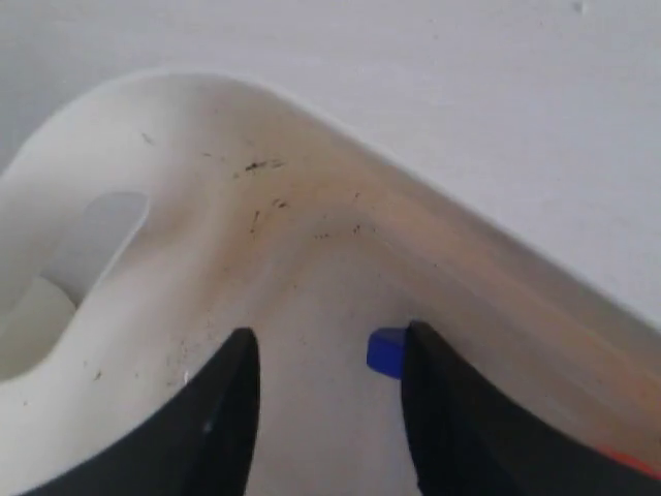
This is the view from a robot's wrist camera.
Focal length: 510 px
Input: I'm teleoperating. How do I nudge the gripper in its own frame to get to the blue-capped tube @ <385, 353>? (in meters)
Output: Right by 0.025 m, down by 0.060 m, forward by 0.094 m
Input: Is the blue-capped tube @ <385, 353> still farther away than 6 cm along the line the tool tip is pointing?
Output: Yes
